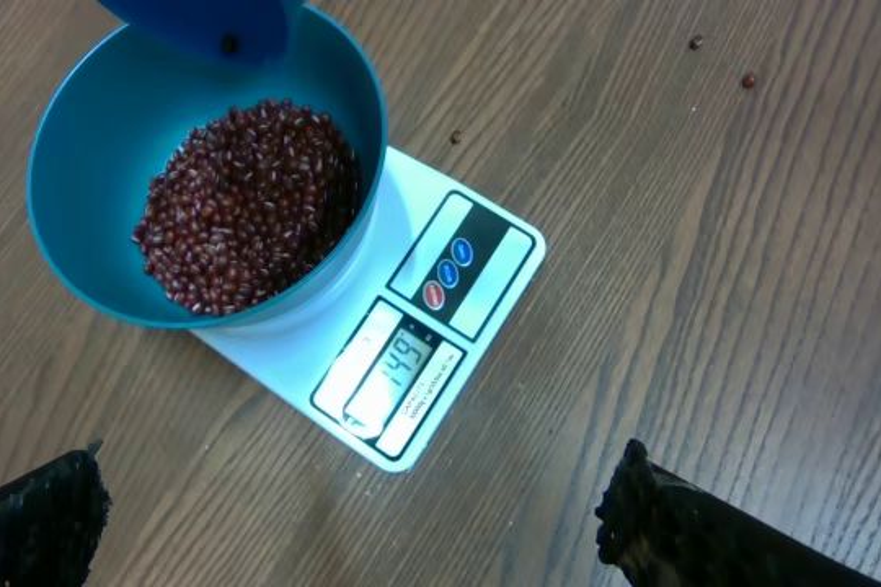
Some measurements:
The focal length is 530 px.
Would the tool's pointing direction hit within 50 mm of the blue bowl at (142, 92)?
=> No
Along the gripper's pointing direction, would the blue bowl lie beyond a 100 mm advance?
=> Yes
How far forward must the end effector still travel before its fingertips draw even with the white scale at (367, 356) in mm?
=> 165
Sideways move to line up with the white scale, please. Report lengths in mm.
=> right by 2
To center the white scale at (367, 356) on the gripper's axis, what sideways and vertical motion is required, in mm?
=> right by 2, down by 79
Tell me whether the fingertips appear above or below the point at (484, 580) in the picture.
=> Above
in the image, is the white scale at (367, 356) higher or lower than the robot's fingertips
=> Higher
